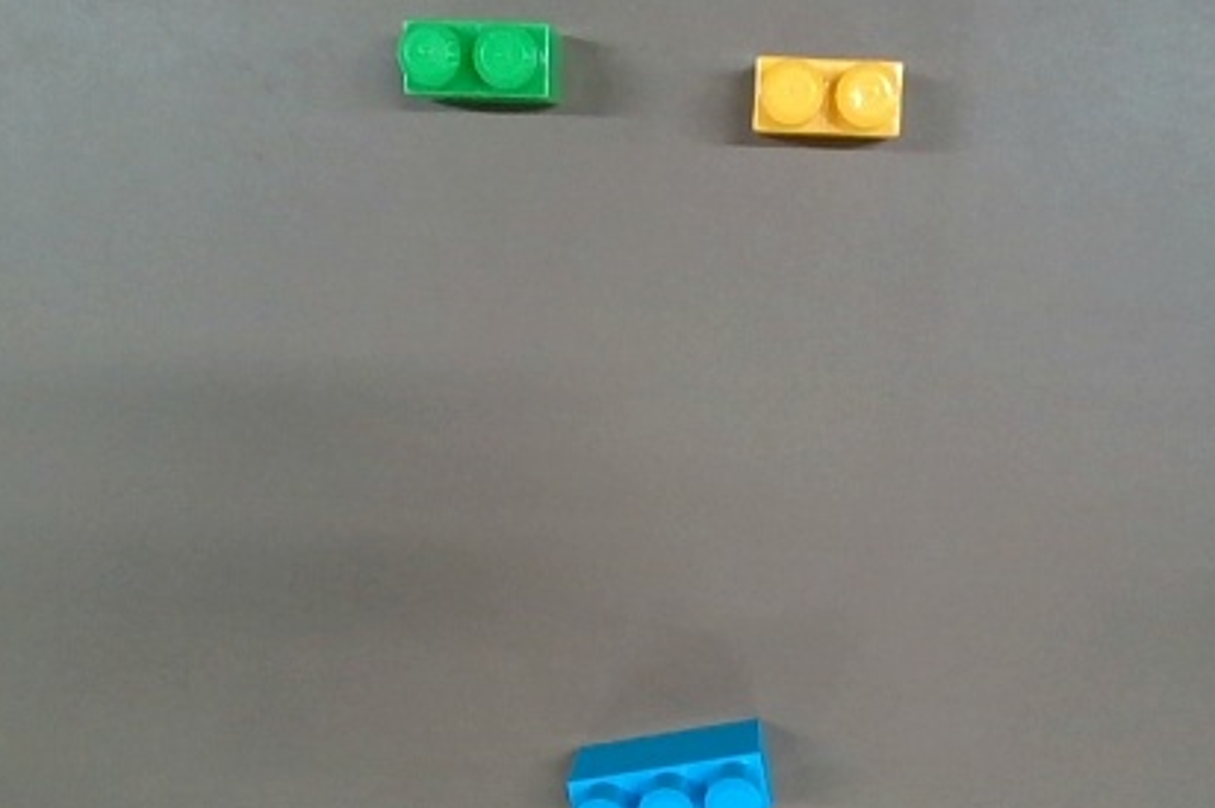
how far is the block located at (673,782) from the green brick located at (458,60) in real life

342 millimeters

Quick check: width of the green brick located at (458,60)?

33 millimeters

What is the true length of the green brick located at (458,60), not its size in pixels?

67 millimeters

